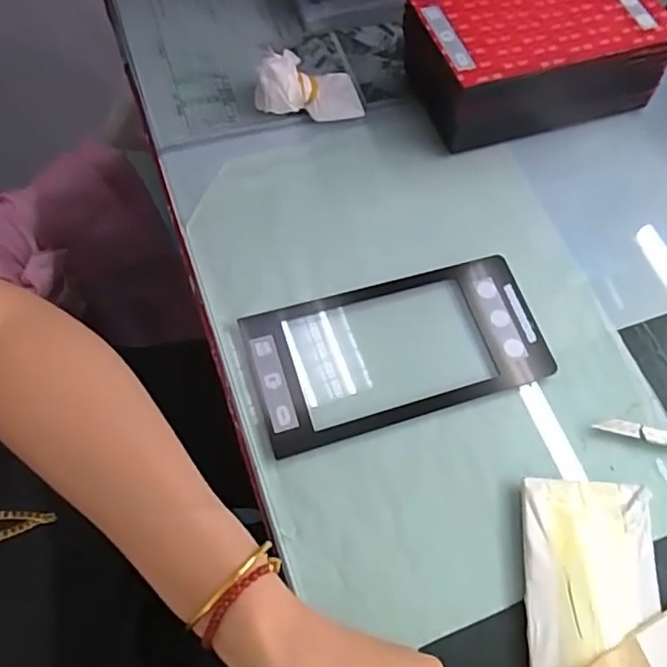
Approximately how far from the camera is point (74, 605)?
43.3cm

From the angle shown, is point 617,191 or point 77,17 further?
point 77,17

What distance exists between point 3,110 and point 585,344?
0.998 metres

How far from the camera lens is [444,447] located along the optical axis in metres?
0.363

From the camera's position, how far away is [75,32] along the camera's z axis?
0.915m

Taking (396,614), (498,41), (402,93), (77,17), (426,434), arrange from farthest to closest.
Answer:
(77,17)
(402,93)
(498,41)
(426,434)
(396,614)

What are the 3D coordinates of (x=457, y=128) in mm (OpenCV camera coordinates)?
(99, -160, 451)

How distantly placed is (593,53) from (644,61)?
5.0 centimetres

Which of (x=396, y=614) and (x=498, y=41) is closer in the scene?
(x=396, y=614)

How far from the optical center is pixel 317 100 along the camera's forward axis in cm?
47.4

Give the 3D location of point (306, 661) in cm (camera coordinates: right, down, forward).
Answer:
(-1.1, 13.8, 24.1)

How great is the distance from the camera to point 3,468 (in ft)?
1.531

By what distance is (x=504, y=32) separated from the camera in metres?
0.427

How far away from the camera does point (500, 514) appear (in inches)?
13.61

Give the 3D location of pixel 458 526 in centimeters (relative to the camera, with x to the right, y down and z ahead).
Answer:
(7.8, 11.9, 34.4)

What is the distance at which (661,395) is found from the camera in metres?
0.387

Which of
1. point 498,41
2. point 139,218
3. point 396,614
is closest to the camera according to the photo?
point 396,614

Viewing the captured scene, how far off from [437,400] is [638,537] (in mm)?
149

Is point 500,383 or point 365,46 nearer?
point 500,383

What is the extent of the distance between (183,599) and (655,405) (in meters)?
0.324

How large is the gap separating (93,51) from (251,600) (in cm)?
91.8

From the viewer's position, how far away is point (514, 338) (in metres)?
0.393

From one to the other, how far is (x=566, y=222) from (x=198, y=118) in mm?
356
